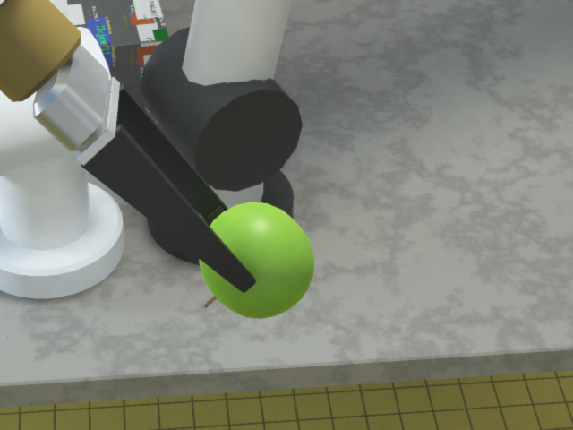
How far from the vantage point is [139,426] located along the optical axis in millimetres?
2130

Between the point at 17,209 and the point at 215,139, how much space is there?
0.597ft

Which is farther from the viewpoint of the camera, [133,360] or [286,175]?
[286,175]

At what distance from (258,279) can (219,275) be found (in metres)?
0.022

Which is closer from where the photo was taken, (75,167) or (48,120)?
(48,120)

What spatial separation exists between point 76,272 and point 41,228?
1.91 inches

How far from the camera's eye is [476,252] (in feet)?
4.341

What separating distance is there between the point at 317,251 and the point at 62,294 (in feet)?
0.772

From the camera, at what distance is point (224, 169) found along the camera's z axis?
1229mm

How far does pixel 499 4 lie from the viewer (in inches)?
64.96

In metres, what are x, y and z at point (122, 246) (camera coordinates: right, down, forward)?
(-0.148, 0.029, 1.297)

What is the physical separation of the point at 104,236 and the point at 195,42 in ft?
0.648

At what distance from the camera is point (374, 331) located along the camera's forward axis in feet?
4.073

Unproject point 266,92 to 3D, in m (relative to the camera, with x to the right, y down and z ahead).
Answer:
(-0.017, -0.102, 1.199)

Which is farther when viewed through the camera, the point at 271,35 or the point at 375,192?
the point at 375,192

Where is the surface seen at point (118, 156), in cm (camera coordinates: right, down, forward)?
(-8.7, -3.0, 74.4)

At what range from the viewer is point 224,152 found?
121.7 centimetres

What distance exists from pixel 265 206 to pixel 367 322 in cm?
45.9

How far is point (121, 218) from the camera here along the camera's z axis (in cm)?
129.7

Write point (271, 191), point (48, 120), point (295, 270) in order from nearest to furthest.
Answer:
1. point (48, 120)
2. point (295, 270)
3. point (271, 191)

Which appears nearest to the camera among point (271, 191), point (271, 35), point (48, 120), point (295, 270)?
point (48, 120)

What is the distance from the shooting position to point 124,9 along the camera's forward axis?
1.471 meters

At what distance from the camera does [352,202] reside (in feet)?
4.504
